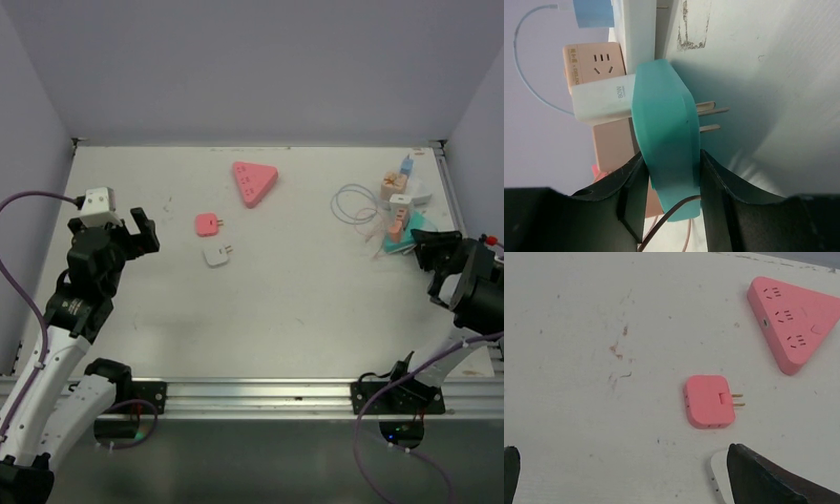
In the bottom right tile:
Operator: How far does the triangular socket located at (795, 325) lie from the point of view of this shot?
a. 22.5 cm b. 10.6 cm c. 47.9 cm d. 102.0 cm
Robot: c
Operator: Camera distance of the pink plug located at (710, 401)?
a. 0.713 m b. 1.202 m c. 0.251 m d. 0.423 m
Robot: d
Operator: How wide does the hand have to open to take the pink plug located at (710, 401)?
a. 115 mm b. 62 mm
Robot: b
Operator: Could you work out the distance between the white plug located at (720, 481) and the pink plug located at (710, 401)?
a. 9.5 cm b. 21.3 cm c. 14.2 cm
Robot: a
